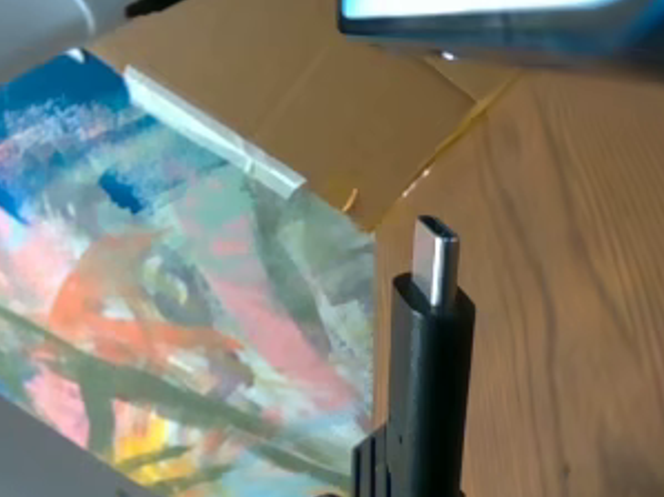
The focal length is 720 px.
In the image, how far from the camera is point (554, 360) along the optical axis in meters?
0.48

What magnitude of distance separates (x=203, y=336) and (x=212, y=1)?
0.48 m

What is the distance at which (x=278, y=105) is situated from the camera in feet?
2.73

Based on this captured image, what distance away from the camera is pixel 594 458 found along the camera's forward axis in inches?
15.90

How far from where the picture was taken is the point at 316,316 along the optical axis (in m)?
1.03

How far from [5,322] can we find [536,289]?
81.8 cm

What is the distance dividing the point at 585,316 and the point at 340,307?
0.56 meters

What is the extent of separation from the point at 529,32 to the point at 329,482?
1.27m

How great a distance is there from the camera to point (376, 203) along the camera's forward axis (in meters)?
0.90

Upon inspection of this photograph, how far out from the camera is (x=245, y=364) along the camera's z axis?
109.5 cm

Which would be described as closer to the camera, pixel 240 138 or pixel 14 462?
pixel 14 462

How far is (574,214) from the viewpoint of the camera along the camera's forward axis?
55.1 cm

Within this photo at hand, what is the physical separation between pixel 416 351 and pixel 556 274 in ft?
1.57

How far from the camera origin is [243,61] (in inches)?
31.70

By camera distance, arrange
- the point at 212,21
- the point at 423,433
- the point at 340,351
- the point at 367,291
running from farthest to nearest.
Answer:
the point at 340,351, the point at 367,291, the point at 212,21, the point at 423,433

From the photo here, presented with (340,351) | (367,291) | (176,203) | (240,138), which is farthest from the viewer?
(340,351)

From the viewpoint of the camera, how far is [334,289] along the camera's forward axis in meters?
0.99

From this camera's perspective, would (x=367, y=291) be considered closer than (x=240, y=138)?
No

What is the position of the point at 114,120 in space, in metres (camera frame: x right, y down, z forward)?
(-0.249, -0.146, 0.872)

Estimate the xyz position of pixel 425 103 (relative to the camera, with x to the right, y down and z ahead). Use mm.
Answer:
(106, -161, 811)

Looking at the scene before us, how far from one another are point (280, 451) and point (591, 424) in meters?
0.85

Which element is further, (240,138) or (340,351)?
(340,351)

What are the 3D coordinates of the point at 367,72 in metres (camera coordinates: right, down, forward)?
(0.041, -0.190, 0.797)
